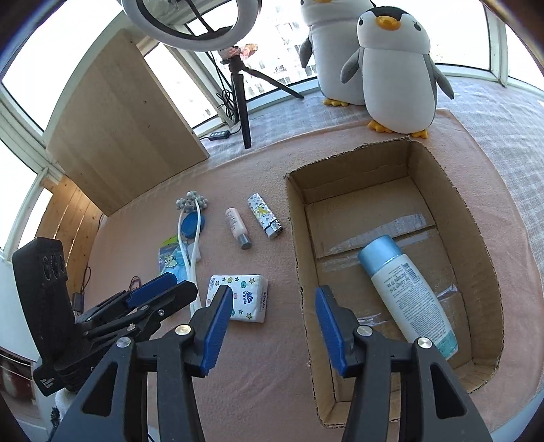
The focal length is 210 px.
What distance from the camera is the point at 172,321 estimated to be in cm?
29.1

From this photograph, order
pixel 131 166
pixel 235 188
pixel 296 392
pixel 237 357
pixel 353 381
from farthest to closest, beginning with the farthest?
pixel 131 166, pixel 235 188, pixel 237 357, pixel 296 392, pixel 353 381

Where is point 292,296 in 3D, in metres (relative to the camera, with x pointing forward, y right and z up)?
(0.236, 0.023, -0.070)

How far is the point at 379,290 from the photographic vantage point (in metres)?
0.175

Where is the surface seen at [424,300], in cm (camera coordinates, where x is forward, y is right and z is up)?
(14.3, 13.3, -5.6)

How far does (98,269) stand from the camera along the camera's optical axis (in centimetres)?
50.6

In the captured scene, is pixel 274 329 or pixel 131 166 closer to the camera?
pixel 274 329

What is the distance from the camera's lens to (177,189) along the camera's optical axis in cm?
45.7

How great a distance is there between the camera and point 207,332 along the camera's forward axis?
77 millimetres

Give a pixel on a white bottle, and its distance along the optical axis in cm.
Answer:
[406,289], 15.5 cm

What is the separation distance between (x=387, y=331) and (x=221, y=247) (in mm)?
252

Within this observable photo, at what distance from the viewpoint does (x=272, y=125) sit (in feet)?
1.365

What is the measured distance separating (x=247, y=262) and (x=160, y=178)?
1.336 feet

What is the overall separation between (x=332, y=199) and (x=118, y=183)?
628 mm

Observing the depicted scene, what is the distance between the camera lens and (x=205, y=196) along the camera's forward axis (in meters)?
0.390

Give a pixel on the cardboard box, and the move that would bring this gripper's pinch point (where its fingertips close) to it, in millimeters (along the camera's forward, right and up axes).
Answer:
[453, 221], offset (25, 182, 52)

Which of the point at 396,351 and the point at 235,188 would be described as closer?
the point at 396,351

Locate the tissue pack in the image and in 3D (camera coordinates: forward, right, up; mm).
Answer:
[242,295], at (231, -35, -67)

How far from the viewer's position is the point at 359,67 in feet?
0.722

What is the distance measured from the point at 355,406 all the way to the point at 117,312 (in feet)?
0.697
